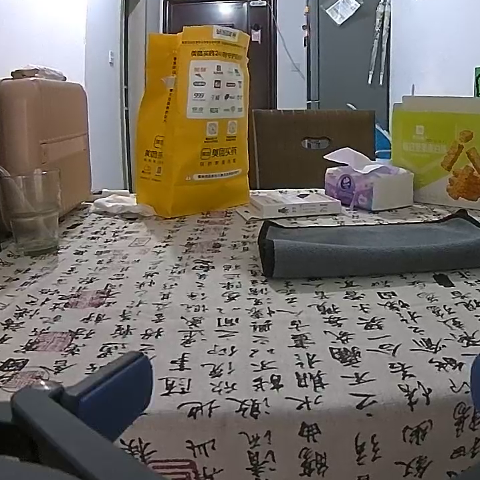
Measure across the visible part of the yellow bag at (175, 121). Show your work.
Actual span ≈ 18.6 cm
Edge pixels: (137, 121), (247, 121)
Span in pixels = 247 − 137 = 110 px
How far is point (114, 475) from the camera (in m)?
0.063
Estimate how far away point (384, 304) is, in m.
0.431
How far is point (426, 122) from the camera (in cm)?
85.0
